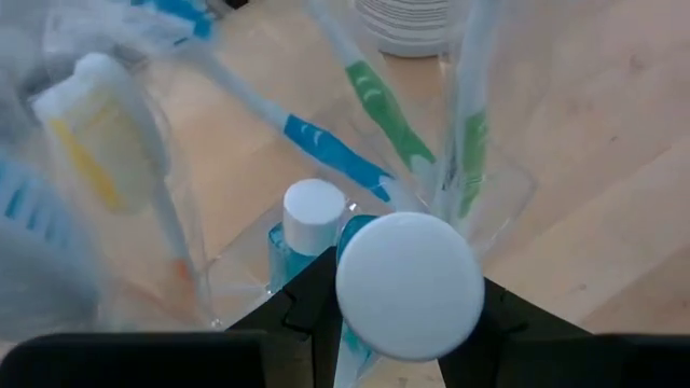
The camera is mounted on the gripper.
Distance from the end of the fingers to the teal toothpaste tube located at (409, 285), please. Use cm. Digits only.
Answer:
4.3
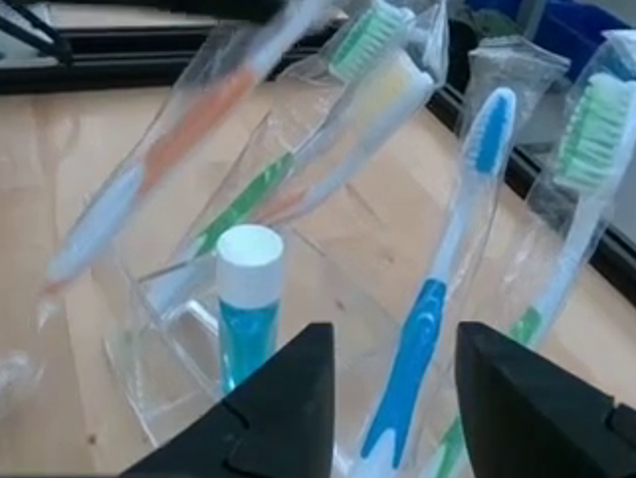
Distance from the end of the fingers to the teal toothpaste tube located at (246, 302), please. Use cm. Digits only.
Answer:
11.0
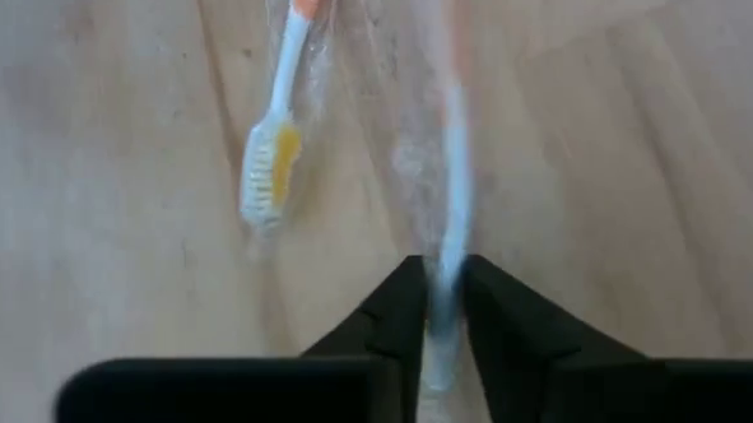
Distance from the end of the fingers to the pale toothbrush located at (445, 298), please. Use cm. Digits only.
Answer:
1.0
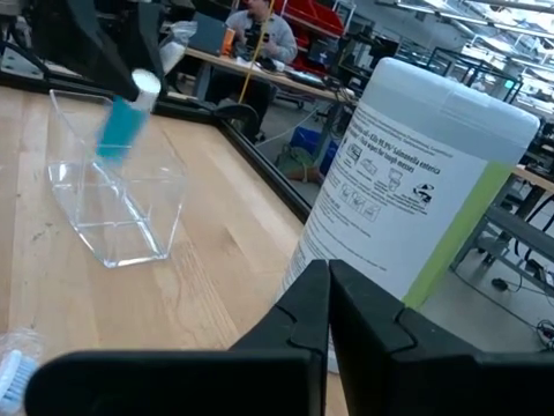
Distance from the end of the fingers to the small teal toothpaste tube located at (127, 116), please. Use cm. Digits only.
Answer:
23.7
